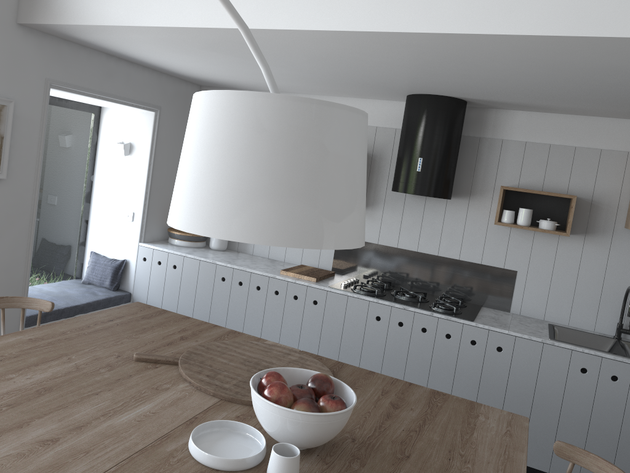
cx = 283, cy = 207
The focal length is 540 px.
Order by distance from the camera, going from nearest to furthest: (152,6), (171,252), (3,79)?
(152,6), (3,79), (171,252)

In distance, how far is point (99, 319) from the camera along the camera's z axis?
8.01 ft

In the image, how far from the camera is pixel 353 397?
1595 millimetres

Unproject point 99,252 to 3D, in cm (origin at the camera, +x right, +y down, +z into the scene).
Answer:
(-159, 39, 469)

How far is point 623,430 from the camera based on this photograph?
3.03m

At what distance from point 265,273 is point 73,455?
2.65 m

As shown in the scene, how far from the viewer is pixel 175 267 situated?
5.01 meters

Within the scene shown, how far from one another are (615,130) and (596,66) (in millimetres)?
1462

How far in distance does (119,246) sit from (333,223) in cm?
383

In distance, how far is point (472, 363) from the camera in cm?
338

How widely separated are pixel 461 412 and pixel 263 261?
2.62m

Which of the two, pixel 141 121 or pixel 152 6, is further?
pixel 141 121

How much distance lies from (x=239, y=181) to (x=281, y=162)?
9cm

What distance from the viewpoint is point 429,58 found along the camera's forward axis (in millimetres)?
2601

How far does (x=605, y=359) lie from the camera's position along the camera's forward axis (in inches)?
121

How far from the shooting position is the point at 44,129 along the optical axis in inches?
136

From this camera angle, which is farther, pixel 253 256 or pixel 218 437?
pixel 253 256

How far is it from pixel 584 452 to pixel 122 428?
140 centimetres

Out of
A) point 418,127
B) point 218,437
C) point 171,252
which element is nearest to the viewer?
point 218,437

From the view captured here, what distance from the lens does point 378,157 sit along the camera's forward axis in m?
4.20

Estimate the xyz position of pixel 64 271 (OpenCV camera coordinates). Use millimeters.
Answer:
(-1854, 541, 4599)

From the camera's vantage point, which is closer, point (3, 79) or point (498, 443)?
point (498, 443)

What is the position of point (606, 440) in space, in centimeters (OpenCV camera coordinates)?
(183, 131, 307)
